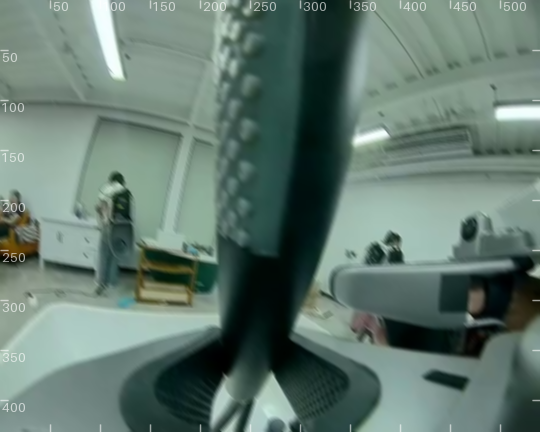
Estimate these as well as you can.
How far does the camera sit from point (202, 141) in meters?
3.2

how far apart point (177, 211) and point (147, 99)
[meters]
2.0

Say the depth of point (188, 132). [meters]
3.0

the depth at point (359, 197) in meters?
3.8

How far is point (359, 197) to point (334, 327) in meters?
2.7

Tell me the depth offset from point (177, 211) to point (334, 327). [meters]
-0.6

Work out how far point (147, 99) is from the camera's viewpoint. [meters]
2.3

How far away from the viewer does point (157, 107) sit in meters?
2.4

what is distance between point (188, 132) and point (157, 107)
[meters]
0.7

